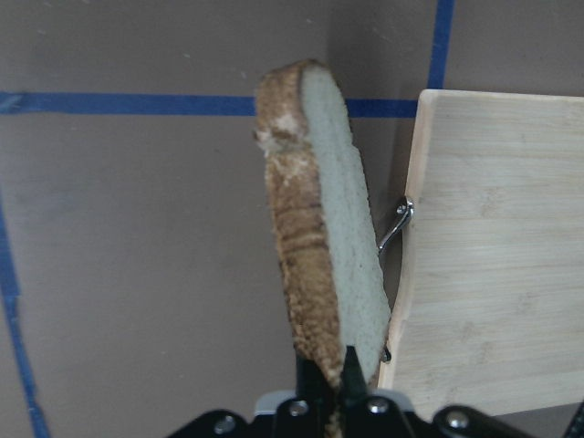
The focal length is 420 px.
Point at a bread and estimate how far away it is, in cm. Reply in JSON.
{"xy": [315, 180], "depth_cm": 13.2}
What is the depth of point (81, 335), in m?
0.24
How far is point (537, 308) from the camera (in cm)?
29.4
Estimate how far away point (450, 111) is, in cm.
23.5
